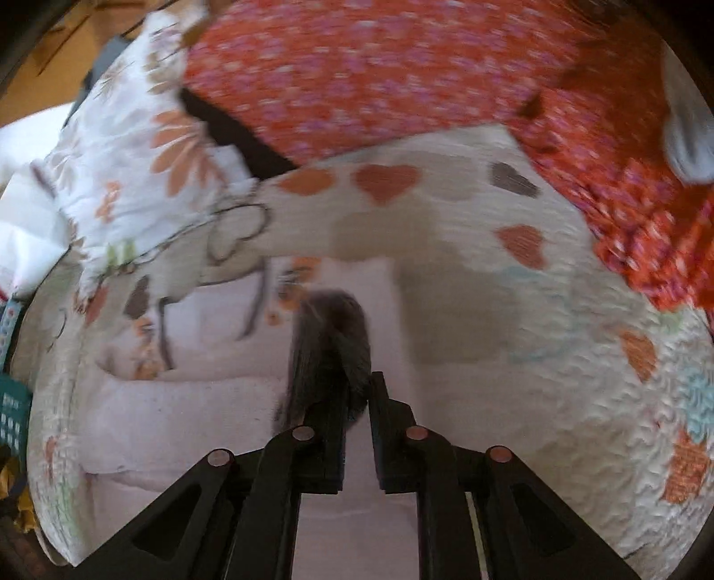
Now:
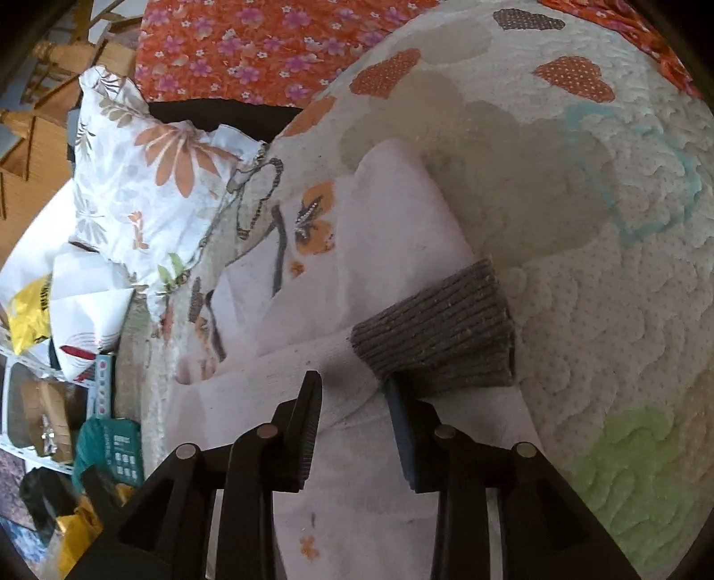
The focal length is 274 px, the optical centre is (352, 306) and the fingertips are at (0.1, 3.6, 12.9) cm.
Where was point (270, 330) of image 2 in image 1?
[237, 362]
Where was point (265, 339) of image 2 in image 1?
[230, 367]
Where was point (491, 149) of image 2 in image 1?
[443, 282]
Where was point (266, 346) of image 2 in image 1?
[230, 373]
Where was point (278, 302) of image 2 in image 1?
[250, 341]
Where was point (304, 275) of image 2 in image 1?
[281, 327]
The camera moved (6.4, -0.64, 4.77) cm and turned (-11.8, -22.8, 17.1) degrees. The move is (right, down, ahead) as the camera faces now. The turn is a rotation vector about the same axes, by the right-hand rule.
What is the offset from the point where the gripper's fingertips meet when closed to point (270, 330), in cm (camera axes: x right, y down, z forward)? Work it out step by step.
In image 1: (237, 362)
Lens distortion: small
Without the rotation = (237, 362) rotated by (11.8, 22.8, -17.1) degrees = (363, 316)
Disparity in x = 363 - 270 = 93 px
Pixels from centre = 363 - 352 = 11 px
Depth = (focal length * move right - pixels from centre * move ahead) / disparity = (274 * 6.4 - 11 * 4.77) / 93 = (1753.6 - 52.47) / 93 = 1701.13 / 93 = 18.3 cm
Right of the camera: about -5.7 cm
Down from the camera: about 1.7 cm
Offset = (right, down, depth) - fingertips = (-5.7, 1.7, 18.3) - (0.1, 3.6, 12.9) = (-5.8, -1.9, 5.4) cm
Would the fingertips close on that exact spot? no
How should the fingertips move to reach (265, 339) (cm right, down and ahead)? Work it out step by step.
In image 1: (230, 367)
Lens distortion: small
Without the rotation = (230, 367) rotated by (11.8, 22.8, -17.1) degrees = (359, 321)
Disparity in x = 359 - 265 = 94 px
Pixels from centre = 359 - 352 = 7 px
Depth = (focal length * move right - pixels from centre * move ahead) / disparity = (274 * 6.4 - 7 * 4.77) / 94 = (1753.6 - 33.39) / 94 = 1720.21 / 94 = 18.3 cm
Right of the camera: about -6.0 cm
Down from the camera: about 2.3 cm
Offset = (right, down, depth) - fingertips = (-6.0, 2.3, 18.3) - (0.1, 3.6, 12.9) = (-6.1, -1.3, 5.4) cm
Would the fingertips close on that exact spot? no
